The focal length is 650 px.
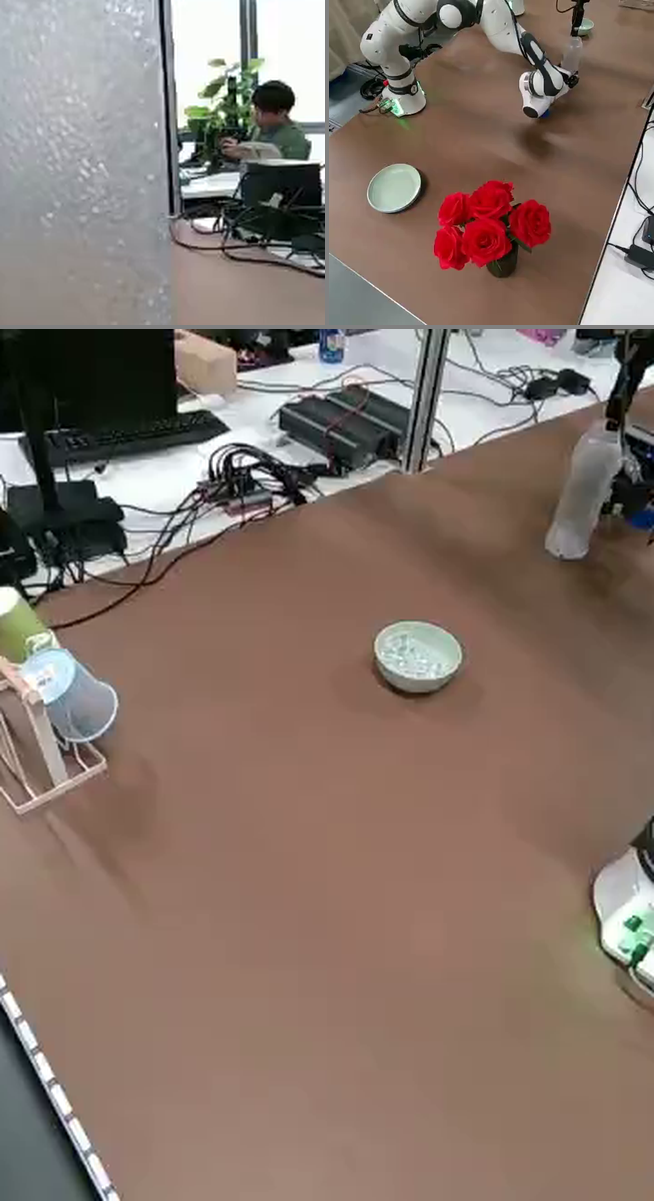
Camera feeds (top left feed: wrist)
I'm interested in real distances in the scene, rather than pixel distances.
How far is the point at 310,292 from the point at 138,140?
0.647 metres

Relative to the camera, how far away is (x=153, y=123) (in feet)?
0.404

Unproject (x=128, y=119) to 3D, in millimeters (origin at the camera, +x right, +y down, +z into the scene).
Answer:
(-6, -8, 119)

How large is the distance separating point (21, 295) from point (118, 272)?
0.019 meters

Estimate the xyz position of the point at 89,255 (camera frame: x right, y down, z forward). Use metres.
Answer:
(-0.013, 0.017, 0.114)

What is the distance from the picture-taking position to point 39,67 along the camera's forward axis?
11.0 centimetres

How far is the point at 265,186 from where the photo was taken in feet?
3.709

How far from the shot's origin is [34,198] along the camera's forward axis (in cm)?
10.9

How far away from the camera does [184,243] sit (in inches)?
41.68

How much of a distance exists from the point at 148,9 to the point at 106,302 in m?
0.055

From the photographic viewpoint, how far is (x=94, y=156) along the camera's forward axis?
115 millimetres

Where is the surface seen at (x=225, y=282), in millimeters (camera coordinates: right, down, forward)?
(72, 143, 786)

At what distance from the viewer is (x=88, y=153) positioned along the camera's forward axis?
0.374 ft

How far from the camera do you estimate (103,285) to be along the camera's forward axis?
4.55 inches

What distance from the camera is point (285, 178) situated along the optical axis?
1.101m
